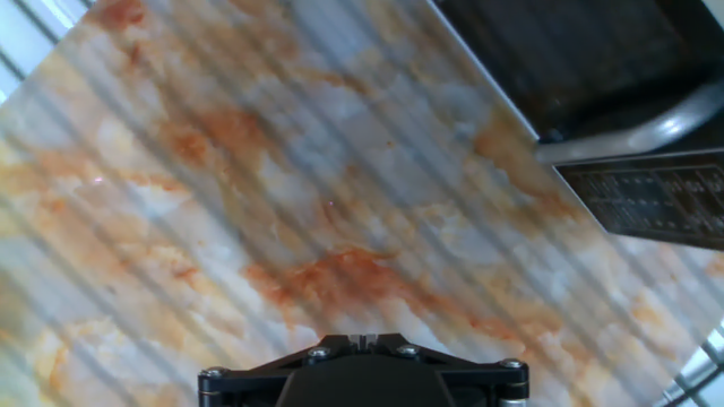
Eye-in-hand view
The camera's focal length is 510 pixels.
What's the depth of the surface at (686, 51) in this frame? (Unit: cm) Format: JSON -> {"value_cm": 23.1}
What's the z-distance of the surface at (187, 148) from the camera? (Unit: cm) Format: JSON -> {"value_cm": 43.7}
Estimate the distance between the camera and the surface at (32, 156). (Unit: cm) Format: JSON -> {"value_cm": 42.7}
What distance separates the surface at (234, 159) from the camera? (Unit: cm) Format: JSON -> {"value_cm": 44.1}
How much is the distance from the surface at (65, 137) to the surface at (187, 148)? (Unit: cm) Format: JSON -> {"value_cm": 10.0}
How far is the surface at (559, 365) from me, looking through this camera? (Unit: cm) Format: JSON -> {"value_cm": 47.4}
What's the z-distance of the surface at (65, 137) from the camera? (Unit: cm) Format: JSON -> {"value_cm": 42.9}
